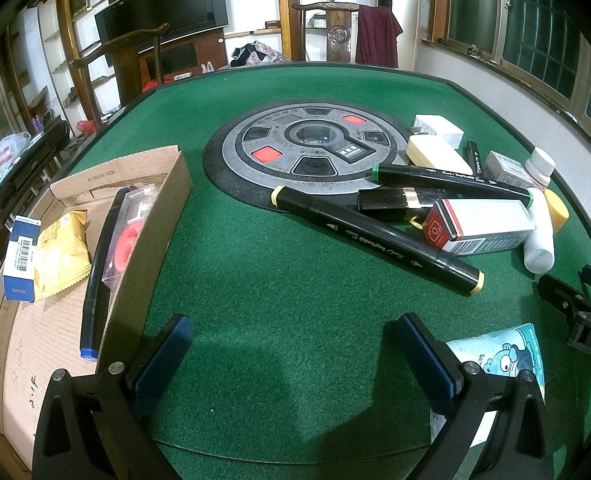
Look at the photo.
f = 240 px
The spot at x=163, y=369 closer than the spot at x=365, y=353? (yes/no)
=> Yes.
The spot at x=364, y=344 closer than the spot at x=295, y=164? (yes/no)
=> Yes.
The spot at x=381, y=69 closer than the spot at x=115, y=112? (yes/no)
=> Yes.
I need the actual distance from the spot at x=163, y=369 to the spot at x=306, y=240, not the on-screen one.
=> 10.9 cm.
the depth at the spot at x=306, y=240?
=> 15.1 cm.
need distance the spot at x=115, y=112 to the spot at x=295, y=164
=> 266.2 cm.
